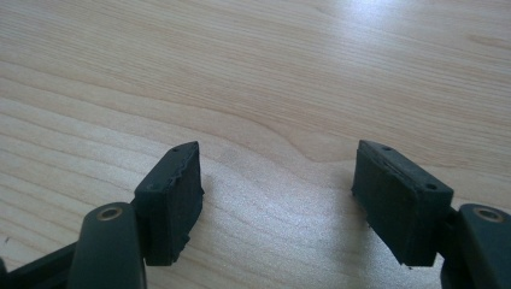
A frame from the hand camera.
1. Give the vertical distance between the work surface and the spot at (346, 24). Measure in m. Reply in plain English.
Its height is 0.000 m.
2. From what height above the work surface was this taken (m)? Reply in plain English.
The camera is at 0.103 m.
